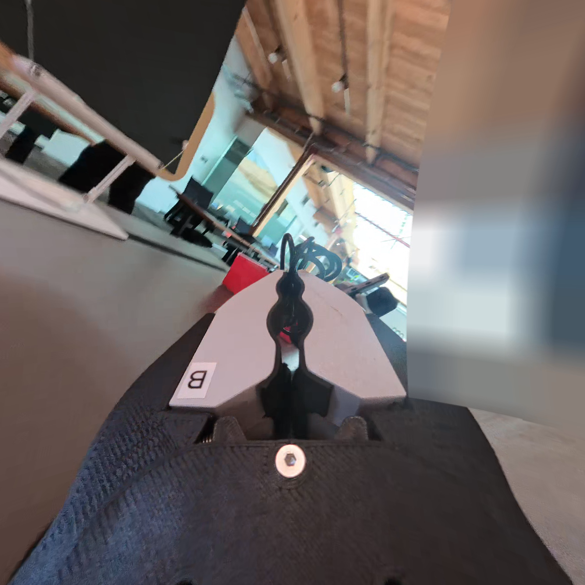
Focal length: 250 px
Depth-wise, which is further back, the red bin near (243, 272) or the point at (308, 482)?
The red bin near (243, 272)
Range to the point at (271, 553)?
Approx. 3.9 centimeters
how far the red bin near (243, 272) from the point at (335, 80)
Approx. 441.6 centimeters
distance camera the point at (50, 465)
Approx. 13.0 centimeters
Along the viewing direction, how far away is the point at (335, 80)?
Approx. 369.5 centimeters
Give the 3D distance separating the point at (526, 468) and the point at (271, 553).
Approx. 21.0 centimeters
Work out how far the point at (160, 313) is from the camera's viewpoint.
Approx. 33.8 centimeters
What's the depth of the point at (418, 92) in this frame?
Approx. 296.4 centimeters
